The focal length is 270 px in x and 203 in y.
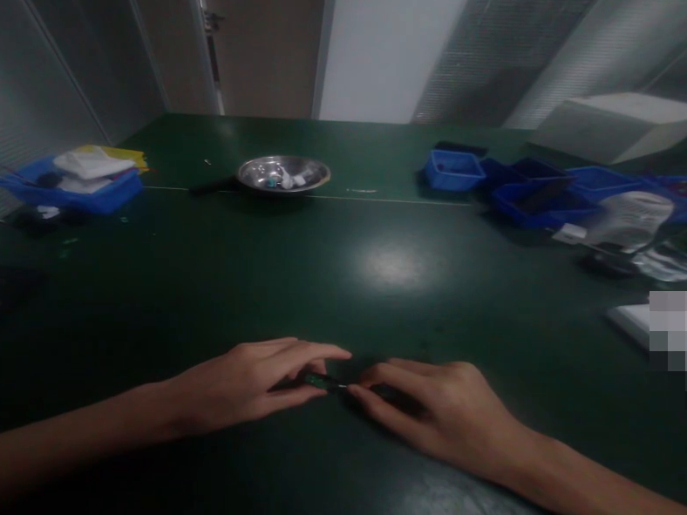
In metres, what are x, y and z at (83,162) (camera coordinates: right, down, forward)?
(-0.475, -0.234, 0.407)

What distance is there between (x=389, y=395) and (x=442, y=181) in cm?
56.9

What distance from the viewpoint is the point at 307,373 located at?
0.27 meters

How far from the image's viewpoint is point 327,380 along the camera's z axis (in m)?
0.27

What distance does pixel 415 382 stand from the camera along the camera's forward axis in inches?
9.26

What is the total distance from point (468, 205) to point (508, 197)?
71 millimetres

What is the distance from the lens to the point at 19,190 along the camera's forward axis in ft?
1.22

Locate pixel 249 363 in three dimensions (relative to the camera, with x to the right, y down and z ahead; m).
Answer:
(-0.076, 0.114, 0.210)

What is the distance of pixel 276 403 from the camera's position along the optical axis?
23.2 cm

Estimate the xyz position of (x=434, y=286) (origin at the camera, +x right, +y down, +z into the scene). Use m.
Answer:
(0.136, 0.060, 0.466)

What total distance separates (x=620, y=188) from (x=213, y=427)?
2.846 feet

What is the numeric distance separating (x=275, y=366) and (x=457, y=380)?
0.14m

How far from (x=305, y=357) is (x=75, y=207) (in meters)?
0.53

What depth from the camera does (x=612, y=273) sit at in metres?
0.50

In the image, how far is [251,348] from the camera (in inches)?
9.16

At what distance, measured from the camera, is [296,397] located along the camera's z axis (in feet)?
0.80

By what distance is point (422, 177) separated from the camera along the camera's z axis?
2.303ft

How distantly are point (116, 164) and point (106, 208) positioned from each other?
11.4cm
